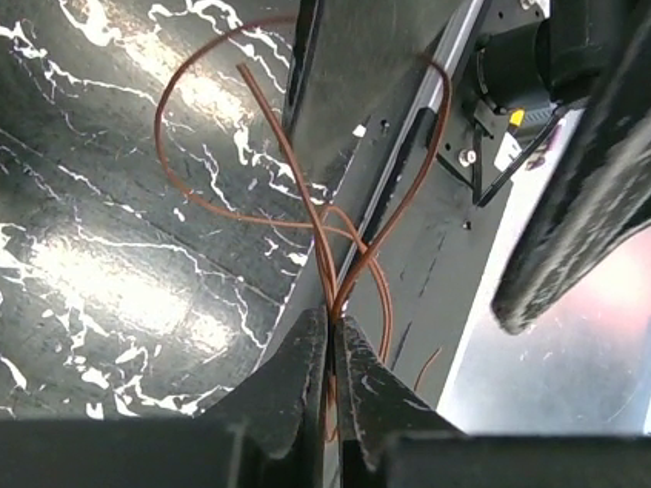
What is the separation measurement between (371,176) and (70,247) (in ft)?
0.713

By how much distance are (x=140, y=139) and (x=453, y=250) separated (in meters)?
0.258

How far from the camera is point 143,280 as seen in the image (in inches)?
13.18

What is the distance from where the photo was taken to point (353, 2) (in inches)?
4.85

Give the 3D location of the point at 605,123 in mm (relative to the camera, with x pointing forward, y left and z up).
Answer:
(86, -41, 18)

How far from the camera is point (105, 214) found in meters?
0.323

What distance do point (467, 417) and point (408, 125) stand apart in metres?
0.408

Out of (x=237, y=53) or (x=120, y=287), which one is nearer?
(x=120, y=287)

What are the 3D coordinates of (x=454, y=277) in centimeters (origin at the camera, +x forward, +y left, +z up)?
(47.9, -10.4, -2.7)

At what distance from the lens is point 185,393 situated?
348mm

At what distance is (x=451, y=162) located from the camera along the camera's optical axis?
0.472 metres

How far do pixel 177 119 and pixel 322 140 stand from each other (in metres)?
0.229

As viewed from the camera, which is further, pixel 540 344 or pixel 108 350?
pixel 540 344

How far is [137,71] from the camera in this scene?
0.335m

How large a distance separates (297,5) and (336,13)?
1.018 ft

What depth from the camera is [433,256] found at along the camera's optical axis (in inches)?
18.35

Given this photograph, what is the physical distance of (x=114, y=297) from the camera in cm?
32.5

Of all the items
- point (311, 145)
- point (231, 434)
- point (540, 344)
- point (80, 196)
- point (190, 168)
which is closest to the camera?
point (231, 434)

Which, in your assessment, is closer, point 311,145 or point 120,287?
point 311,145

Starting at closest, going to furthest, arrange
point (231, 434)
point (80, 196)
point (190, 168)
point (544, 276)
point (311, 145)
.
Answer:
point (231, 434) < point (544, 276) < point (311, 145) < point (80, 196) < point (190, 168)

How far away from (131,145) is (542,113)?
0.381 m

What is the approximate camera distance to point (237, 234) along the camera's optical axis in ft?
1.216

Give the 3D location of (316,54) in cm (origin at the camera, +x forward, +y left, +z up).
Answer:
(12.4, 0.2, 3.9)
